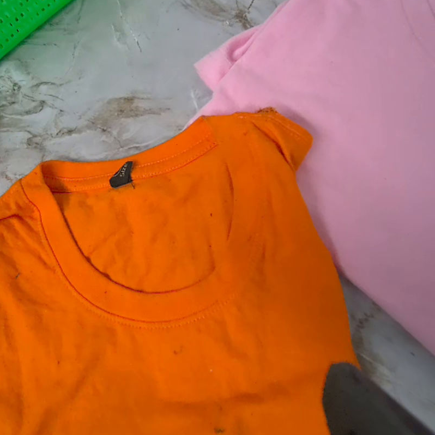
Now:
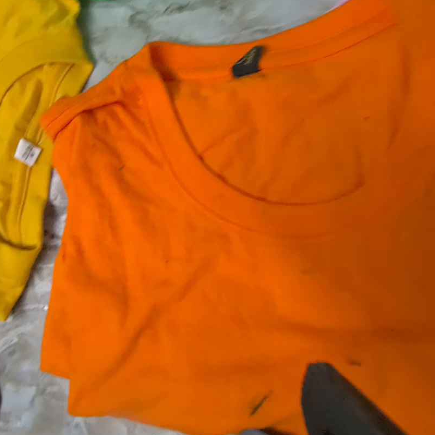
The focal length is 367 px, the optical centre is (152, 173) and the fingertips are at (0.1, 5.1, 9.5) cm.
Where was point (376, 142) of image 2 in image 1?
[219, 233]
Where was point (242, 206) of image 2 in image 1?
[124, 299]
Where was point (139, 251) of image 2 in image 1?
[33, 356]
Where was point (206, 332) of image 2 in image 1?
[97, 427]
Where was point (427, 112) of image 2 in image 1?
[247, 208]
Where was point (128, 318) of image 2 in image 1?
[22, 427]
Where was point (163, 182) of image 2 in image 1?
[55, 286]
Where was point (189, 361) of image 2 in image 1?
out of view
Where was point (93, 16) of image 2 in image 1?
out of view
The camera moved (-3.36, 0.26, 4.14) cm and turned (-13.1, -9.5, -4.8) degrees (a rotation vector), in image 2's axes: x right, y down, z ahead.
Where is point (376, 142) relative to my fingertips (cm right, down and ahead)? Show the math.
Same point in image 1: (219, 233)
Lens distortion: small
With the camera's turn undone = (219, 233) rotated by (13.1, 9.5, 4.8) degrees = (281, 157)
Parallax in x = 281 − 376 = -95 px
Pixels from centre = 281 − 152 = 129 px
Depth = (focal length × move right − pixels from centre × move ahead) / parallax = (367 × (-3.36) − 129 × 4.14) / (-95) = (-1233.12 − 534.06) / (-95) = -1767.18 / (-95) = 18.6 cm
Right of the camera ≈ 11.4 cm
Down from the camera ≈ -1.4 cm
Offset = (right, down, depth) − fingertips = (11.4, -1.4, 18.6) − (0.1, 5.1, 9.5) = (11.3, -6.5, 9.1) cm
Is that point where the fingertips would close? no
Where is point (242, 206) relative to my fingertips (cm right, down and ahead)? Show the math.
Same point in image 1: (124, 299)
Lens distortion: small
With the camera's turn undone = (124, 299) rotated by (13.1, 9.5, 4.8) degrees = (179, 210)
Parallax in x = 179 − 242 = -63 px
Pixels from centre = 179 − 152 = 27 px
Depth = (focal length × move right − pixels from centre × move ahead) / parallax = (367 × (-3.36) − 27 × 4.14) / (-63) = (-1233.12 − 111.78) / (-63) = -1344.9 / (-63) = 21.3 cm
Right of the camera = (x − centre x) × depth / focal length = (242 − 152) × 21.3 / 367 = 5.2 cm
Down from the camera = (y − centre y) × depth / focal length = (206 − 173) × 21.3 / 367 = 1.9 cm
Offset = (right, down, depth) − fingertips = (5.2, 1.9, 21.3) − (0.1, 5.1, 9.5) = (5.1, -3.2, 11.8) cm
Is that point where the fingertips would close? no
